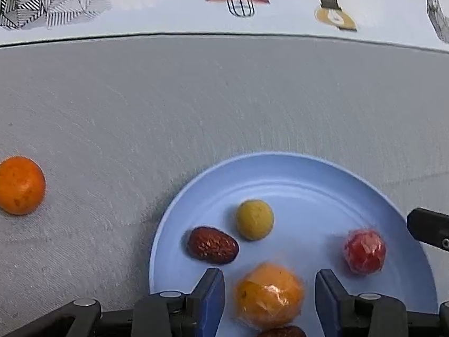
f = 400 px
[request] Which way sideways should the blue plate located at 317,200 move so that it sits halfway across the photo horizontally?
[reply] Left.
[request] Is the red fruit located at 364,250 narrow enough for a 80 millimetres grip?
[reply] Yes.
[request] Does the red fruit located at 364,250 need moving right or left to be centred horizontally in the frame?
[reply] Left.
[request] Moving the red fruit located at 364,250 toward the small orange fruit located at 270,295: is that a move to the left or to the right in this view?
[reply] Left.
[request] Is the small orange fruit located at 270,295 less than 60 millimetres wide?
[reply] Yes.
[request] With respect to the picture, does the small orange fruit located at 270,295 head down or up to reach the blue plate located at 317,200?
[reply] Up.
